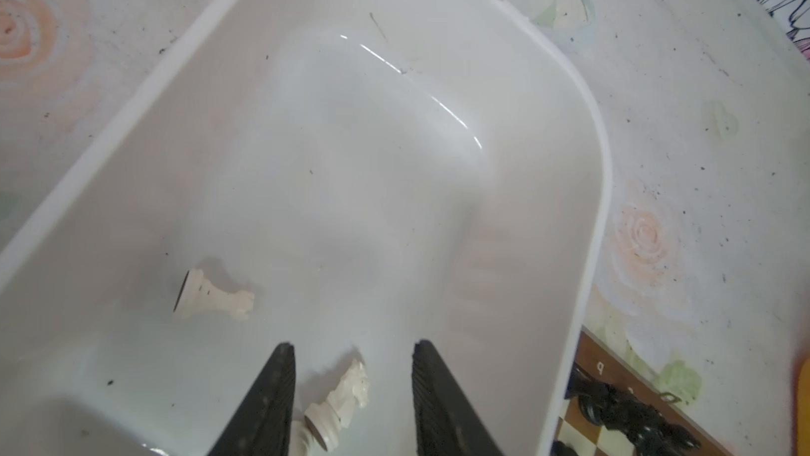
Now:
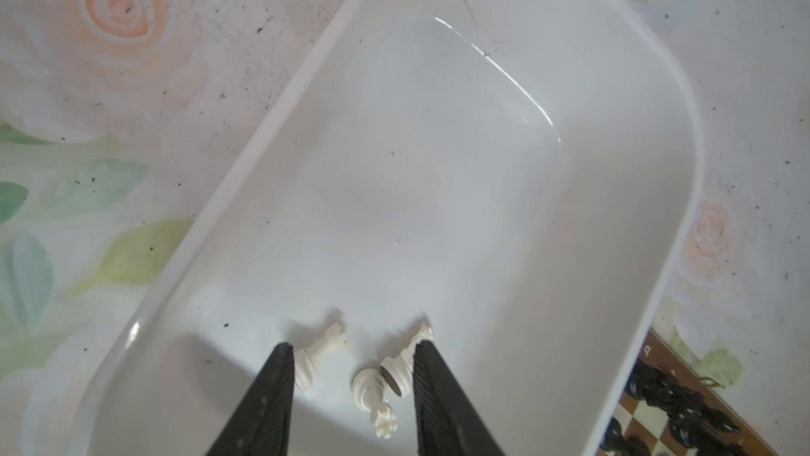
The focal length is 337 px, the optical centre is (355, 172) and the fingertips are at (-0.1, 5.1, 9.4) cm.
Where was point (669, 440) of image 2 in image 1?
out of view
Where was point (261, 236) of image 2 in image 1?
[159, 273]
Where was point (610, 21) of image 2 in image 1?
[503, 27]
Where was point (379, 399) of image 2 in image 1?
out of view
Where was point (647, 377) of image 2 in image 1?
[598, 395]
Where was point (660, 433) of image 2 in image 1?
out of view
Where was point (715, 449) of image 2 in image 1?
out of view
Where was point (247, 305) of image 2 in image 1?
[138, 357]
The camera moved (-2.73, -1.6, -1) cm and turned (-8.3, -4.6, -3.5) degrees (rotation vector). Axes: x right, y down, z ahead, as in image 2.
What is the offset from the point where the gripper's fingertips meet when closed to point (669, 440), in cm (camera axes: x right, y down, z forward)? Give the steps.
Same point in image 1: out of view, so can't triangulate
Estimated depth ≈ 20.3 cm
Right of the camera ≈ 19.0 cm
Down from the camera ≈ 15.1 cm
From the fingertips = (right, down, depth) − fingertips = (19.0, 15.1, 20.3) − (-0.1, 5.1, 9.4) = (19.1, 10.0, 10.9) cm
Is that point where the fingertips would close? no
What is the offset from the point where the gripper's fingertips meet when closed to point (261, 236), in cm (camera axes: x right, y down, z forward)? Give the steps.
Same point in image 1: (159, 273)
Lens distortion: small
Without the rotation = (159, 273) rotated by (8.3, 4.6, 3.5) degrees = (195, 208)
Parallax in x = 195 − 261 = -66 px
Pixels from centre = 195 − 355 = -160 px
Depth = (focal length × move right − pixels from centre × move ahead) / parallax = (337 × (-2.73) − (-160) × (-1)) / (-66) = (-920.01 − 160) / (-66) = -1080.01 / (-66) = 16.4 cm
Right of the camera ≈ -4.6 cm
Down from the camera ≈ 2.9 cm
From the fingertips = (right, down, depth) − fingertips = (-4.6, 2.9, 16.4) − (-0.1, 5.1, 9.4) = (-4.5, -2.2, 7.0) cm
Is that point where the fingertips would close? no
